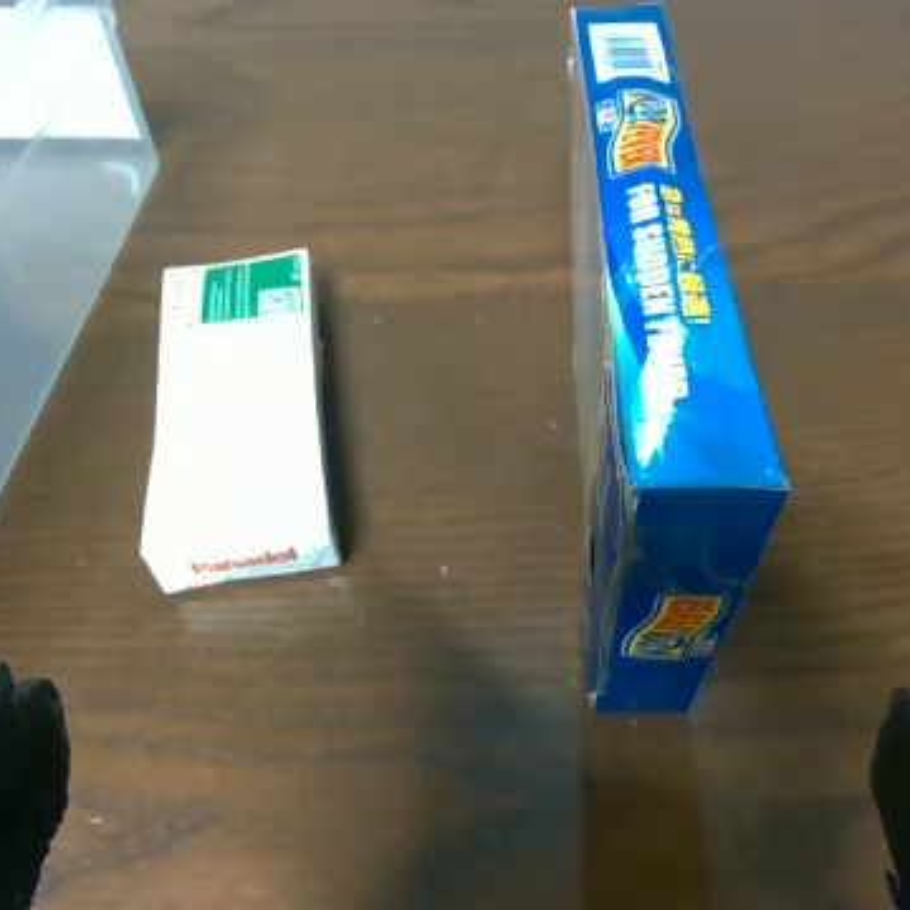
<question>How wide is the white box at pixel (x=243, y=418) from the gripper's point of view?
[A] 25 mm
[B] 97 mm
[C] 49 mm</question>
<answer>[C] 49 mm</answer>
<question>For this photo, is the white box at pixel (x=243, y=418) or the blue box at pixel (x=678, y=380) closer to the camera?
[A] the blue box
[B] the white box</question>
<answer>[A] the blue box</answer>
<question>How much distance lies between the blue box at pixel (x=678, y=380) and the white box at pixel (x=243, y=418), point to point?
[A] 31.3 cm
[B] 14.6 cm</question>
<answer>[B] 14.6 cm</answer>
